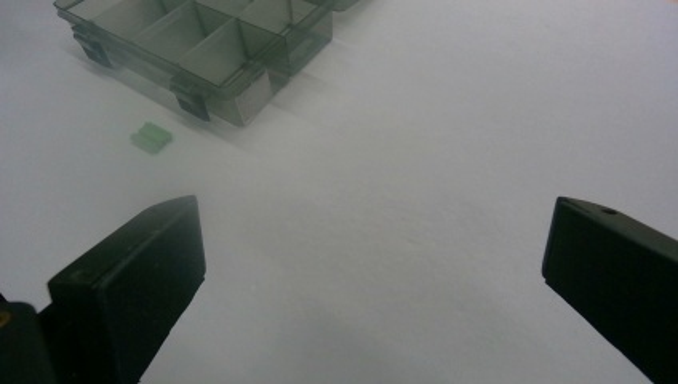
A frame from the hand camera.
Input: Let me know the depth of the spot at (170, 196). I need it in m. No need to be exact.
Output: around 0.23 metres
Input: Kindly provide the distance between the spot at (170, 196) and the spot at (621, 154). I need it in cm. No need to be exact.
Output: around 31 centimetres
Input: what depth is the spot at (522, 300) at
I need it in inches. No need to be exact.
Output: around 8 inches
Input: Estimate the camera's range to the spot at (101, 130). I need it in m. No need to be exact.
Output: around 0.27 metres
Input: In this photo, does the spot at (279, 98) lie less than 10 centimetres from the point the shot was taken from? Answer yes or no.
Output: no
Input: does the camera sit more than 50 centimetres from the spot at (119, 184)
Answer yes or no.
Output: no
